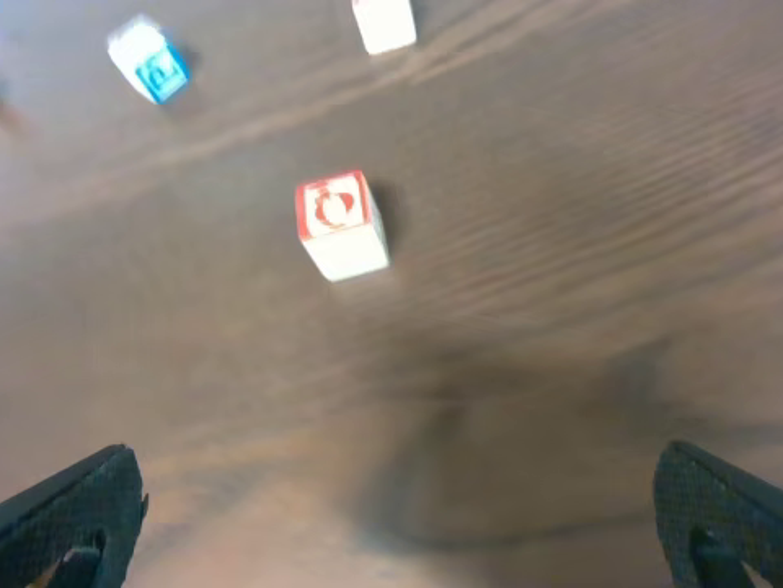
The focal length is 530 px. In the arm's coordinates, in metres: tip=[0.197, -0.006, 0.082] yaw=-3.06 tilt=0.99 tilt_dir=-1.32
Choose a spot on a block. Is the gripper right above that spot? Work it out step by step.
Block: pixel (338, 214)
Spot straight below the gripper: (463, 543)
Gap right in the image ≈ -0.039 m
Gap up in the image ≈ 0.120 m
Image right, in the arm's axes = (cos(yaw), sin(yaw)) = (cos(-3.06), sin(-3.06)) = (-0.997, -0.082)
Image up, in the arm's axes = (-sin(yaw), cos(yaw)) = (0.082, -0.997)
Move = gap right × image right + gap up × image up = -0.039 × (-0.997, -0.082) + 0.120 × (0.082, -0.997) = (0.049, -0.116) m
New position = tip + move = (0.197, -0.006) + (0.049, -0.116) = (0.246, -0.122) m
Length of the move = √(0.049² + (-0.116)²) = 0.126 m
Lined up (within 0.02 m)? 0.126 ≥ 0.02, so no
